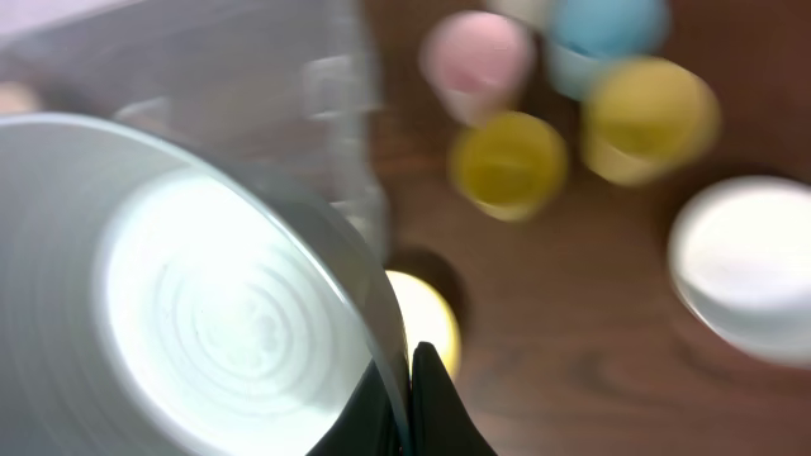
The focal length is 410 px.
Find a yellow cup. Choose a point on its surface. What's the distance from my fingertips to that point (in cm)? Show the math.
Where the fingertips would meet: pixel (400, 377), depth: about 9.5 cm
Yellow cup: pixel (508, 156), depth: about 32.2 cm
Ahead = object depth - fingertip depth = 32.2 - 9.5 = 22.7 cm
Right of the fingertips: about 8.4 cm
Down from the fingertips: about -9.0 cm
Distance = sqrt(ahead^2 + right^2 + down^2) = sqrt(22.7^2 + 8.4^2 + (-9.0)^2) = 25.8 cm
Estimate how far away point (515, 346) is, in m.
0.351
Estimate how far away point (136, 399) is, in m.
0.129
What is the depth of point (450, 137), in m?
0.407
